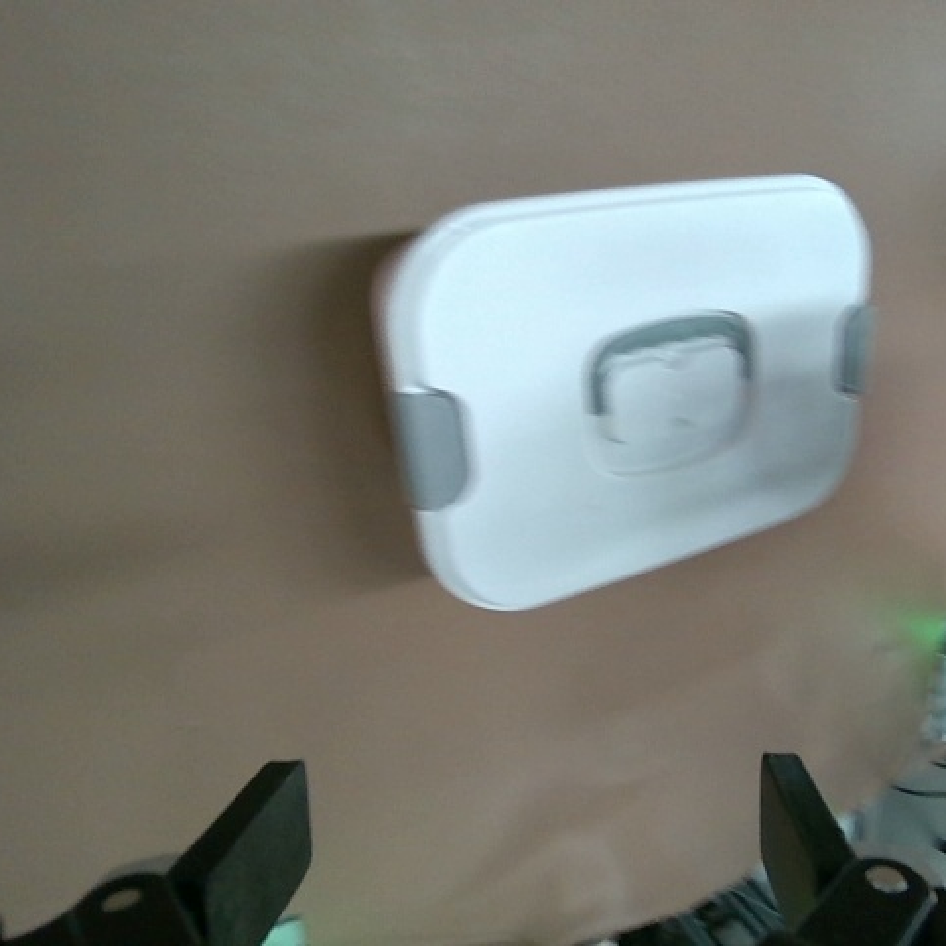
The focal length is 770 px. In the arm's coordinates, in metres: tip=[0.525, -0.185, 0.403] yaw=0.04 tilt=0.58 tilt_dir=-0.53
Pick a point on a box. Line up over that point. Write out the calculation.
Box: at (631, 385)
Spot straight below the gripper: (265, 376)
Gap right in the image ≈ 0.181 m
Gap up in the image ≈ 0.002 m
Image right, in the arm's axes = (cos(yaw), sin(yaw)) = (cos(0.04), sin(0.04)) = (0.999, 0.040)
Image up, in the arm's axes = (-sin(yaw), cos(yaw)) = (-0.040, 0.999)
Move = gap right × image right + gap up × image up = 0.181 × (0.999, 0.040) + 0.002 × (-0.040, 0.999) = (0.181, 0.009) m
New position = tip + move = (0.525, -0.185) + (0.181, 0.009) = (0.706, -0.176) m
Distance to move = √(0.181² + 0.009²) = 0.181 m
Lined up before moving (within 0.02 m)? 0.181 ≥ 0.02, so no
